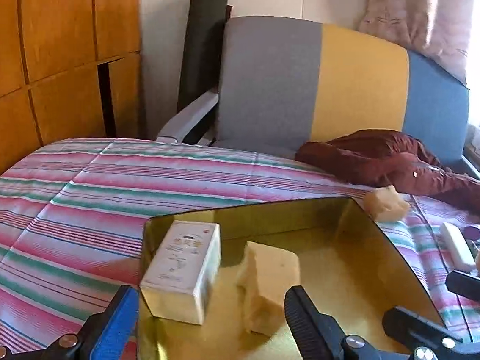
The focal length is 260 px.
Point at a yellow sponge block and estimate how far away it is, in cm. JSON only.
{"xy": [270, 289], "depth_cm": 20.8}
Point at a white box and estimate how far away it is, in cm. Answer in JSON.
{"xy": [181, 272], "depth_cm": 22.5}
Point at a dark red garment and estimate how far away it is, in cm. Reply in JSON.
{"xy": [407, 160], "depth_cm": 37.8}
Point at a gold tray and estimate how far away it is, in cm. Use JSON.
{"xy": [378, 261], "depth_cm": 26.8}
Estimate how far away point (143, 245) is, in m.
0.26
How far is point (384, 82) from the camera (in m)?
0.72
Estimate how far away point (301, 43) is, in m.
0.77
